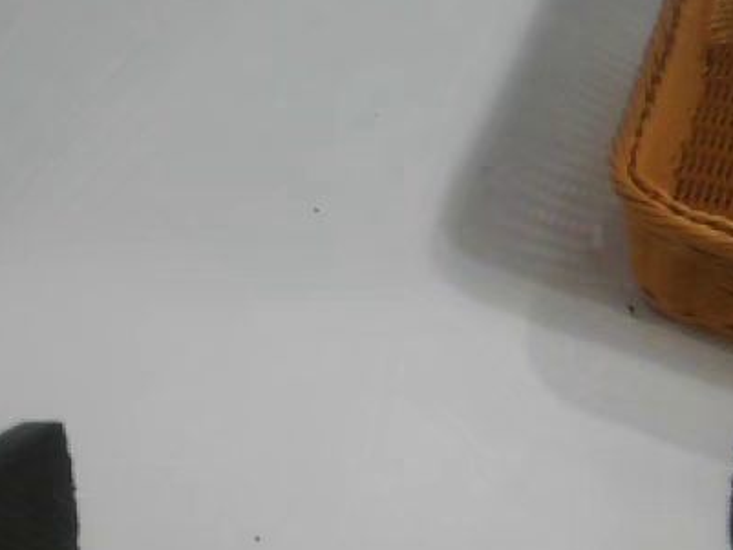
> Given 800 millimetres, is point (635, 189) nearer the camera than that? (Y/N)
Y
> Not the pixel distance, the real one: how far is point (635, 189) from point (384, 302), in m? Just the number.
0.133
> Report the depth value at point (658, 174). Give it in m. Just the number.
0.461
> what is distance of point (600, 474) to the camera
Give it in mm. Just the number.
399
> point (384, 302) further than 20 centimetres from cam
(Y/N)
Y
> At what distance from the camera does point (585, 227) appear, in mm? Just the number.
494
